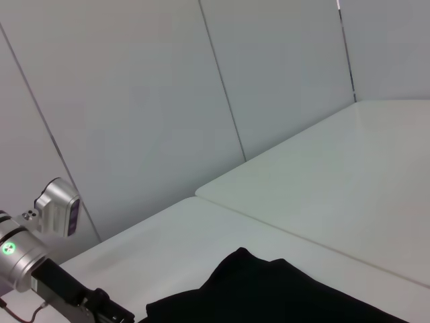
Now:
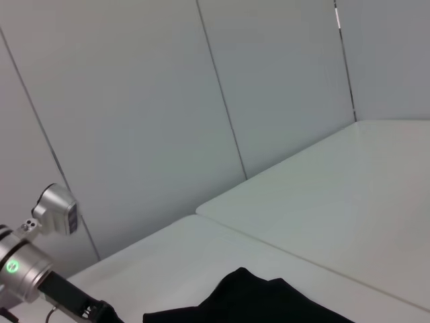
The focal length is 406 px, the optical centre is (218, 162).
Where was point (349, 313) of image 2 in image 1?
[350, 292]
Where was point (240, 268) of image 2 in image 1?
[240, 248]
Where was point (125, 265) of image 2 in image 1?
[126, 248]
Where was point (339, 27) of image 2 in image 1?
[339, 9]
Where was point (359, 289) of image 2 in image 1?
[359, 268]
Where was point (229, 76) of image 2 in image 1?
[227, 57]
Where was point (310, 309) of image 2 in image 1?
[311, 289]
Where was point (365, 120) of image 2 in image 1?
[365, 101]
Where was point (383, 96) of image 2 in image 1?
[383, 76]
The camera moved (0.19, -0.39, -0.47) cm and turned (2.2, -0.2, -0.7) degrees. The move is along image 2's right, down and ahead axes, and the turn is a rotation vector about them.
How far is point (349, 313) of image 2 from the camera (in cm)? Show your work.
Same point in image 1: (350, 292)
Lens distortion: small
Corrected for the turn = (350, 292) rotated by (-2.2, 0.2, 0.7) degrees = (352, 311)
Parallax in x = 352 - 349 = 3 px, too small to triangulate
Depth ≈ 48.3 cm
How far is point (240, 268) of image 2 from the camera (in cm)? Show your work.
Same point in image 1: (240, 248)
Lens distortion: small
Corrected for the turn = (240, 248) rotated by (-2.2, 0.2, 0.7) degrees = (240, 265)
Parallax in y = 265 - 268 = -3 px, too small to triangulate
Depth ≈ 63.1 cm
